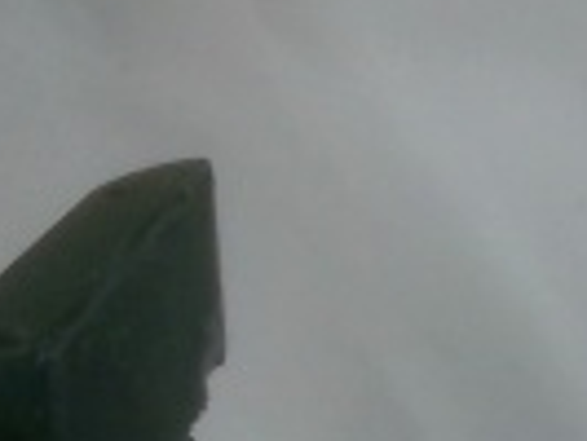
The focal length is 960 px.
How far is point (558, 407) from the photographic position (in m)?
0.19

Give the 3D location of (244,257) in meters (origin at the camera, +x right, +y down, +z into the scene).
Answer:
(-0.009, 0.008, 0.216)

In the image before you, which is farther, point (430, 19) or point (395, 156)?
point (430, 19)

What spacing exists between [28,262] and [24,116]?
0.16 meters

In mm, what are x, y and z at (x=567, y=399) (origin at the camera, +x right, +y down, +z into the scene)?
(56, 37, 194)

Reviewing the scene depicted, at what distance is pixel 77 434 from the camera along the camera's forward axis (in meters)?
0.07

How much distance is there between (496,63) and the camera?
0.782 feet

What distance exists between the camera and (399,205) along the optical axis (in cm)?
22.0

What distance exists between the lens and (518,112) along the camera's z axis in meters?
0.23

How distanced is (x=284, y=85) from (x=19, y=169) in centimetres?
6.3

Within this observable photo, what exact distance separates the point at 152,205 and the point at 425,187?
0.451ft

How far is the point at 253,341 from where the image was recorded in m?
0.21

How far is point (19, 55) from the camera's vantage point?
249 mm

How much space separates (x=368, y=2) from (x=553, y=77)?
0.05 m

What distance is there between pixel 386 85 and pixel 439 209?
0.04 m

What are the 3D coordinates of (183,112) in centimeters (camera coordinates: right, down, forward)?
(-2.5, -2.6, 23.7)

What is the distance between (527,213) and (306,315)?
5.5cm

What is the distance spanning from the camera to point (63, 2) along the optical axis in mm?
257

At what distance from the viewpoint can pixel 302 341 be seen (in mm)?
205
